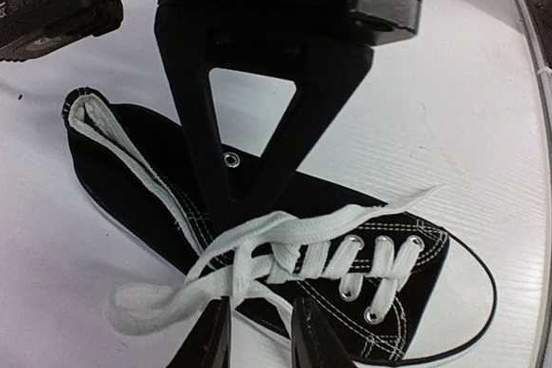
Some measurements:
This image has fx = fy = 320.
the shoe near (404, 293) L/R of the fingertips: Right
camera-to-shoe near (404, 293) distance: 13.0 centimetres
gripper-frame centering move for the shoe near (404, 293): Right: 6.4 centimetres, down: 3.1 centimetres
